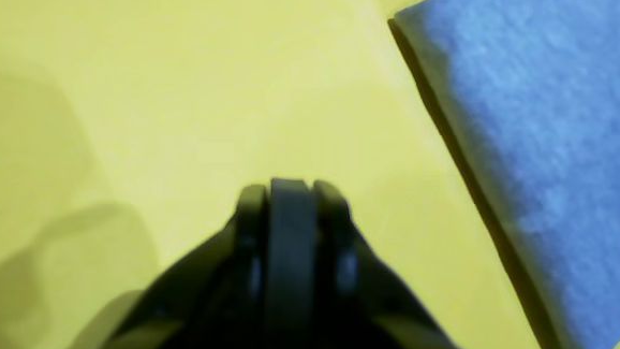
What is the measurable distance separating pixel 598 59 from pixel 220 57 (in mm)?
193

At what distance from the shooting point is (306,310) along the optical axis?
94 mm

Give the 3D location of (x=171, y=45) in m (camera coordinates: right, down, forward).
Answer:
(-0.047, -0.043, 0.202)

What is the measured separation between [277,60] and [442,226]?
9.2 cm

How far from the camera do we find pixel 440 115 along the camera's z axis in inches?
9.94

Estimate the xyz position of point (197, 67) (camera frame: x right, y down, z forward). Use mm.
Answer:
(-39, -36, 205)

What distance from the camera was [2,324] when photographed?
157 millimetres

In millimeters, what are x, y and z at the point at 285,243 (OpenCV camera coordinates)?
(-4, 12, 98)

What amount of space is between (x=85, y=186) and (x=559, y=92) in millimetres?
213

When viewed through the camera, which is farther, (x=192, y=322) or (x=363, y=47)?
(x=363, y=47)

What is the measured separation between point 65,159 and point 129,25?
5.1 cm

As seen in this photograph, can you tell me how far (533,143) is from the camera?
0.865ft

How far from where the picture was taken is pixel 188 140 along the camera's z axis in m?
0.197

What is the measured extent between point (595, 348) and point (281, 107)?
6.79 inches

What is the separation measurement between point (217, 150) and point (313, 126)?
0.040m

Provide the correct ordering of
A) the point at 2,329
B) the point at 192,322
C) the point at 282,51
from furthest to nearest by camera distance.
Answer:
the point at 282,51 → the point at 2,329 → the point at 192,322

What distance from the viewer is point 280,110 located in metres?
0.216

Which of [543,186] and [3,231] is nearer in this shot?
[3,231]

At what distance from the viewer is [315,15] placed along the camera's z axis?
23.4 centimetres

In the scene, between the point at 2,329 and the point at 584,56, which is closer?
the point at 2,329

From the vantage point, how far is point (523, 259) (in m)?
0.255

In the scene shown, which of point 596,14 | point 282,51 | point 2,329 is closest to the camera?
point 2,329

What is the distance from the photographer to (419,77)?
25.2cm
